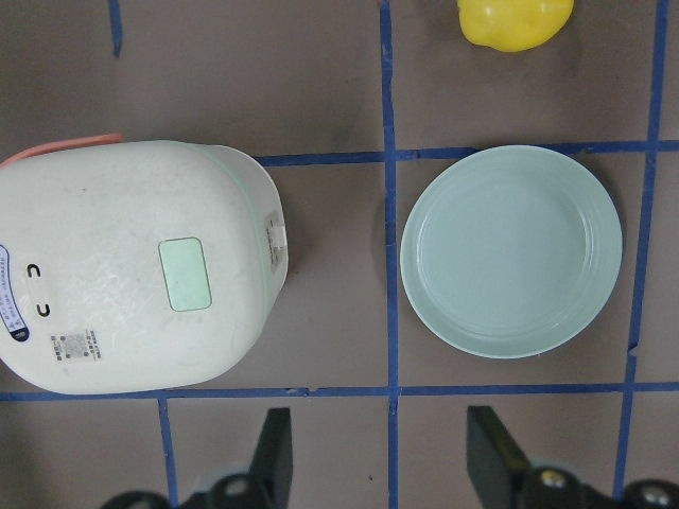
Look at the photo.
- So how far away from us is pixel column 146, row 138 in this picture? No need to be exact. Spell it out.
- Forty-seven centimetres
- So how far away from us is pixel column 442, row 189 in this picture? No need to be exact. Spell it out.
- Forty-five centimetres
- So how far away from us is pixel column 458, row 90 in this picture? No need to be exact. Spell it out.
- Forty-five centimetres
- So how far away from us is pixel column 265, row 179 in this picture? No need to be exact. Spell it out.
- Forty-one centimetres
